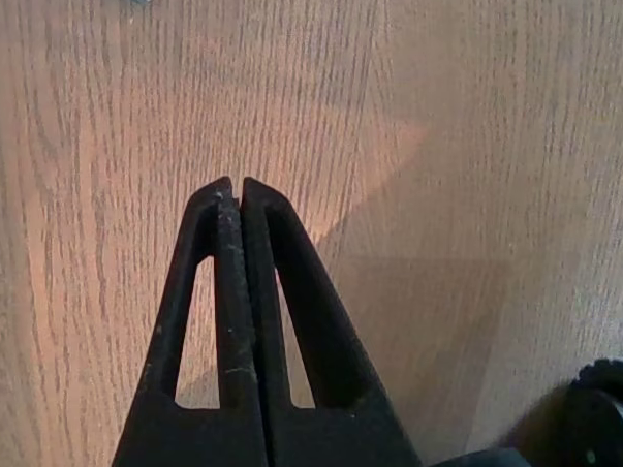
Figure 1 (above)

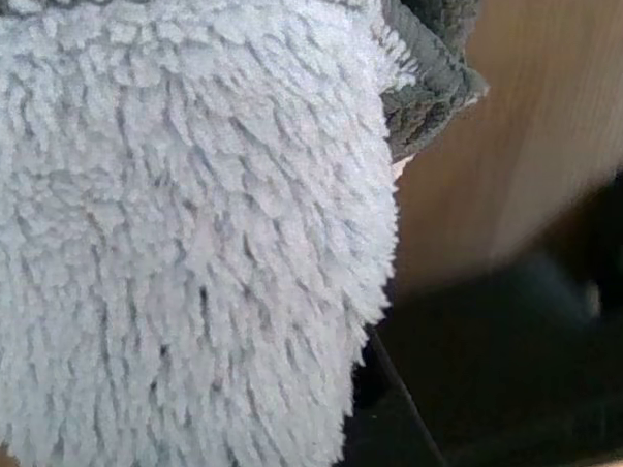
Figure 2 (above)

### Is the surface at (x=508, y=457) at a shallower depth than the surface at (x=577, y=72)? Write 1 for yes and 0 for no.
1

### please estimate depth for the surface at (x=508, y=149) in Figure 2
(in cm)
52.8

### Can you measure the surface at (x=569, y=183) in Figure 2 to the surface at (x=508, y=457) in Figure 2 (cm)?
26.0

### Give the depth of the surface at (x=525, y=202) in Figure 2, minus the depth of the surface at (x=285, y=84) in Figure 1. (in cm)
10.9

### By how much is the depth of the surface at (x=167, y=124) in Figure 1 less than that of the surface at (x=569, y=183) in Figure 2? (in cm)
10.7

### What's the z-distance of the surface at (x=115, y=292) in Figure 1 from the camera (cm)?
49.5

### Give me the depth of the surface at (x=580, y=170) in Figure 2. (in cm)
55.3

